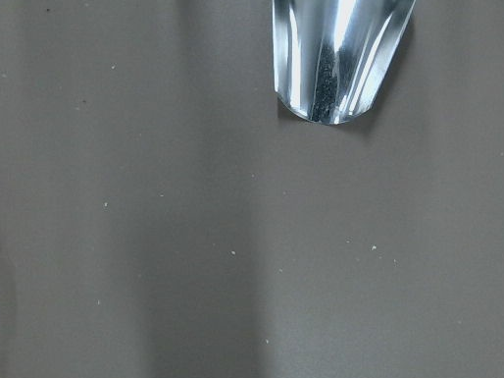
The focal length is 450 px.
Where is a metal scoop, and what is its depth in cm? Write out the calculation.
Location: (342, 12)
Opposite edges: (274, 42), (398, 42)
Span in the image = 398 - 274 = 124 px
Physical span ~ 8.4 cm
Depth = focal length * physical span / span in the image = 450 * 8.4 / 124 = 30.5 cm
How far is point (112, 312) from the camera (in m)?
0.341
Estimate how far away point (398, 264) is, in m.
0.329
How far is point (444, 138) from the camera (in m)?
0.327
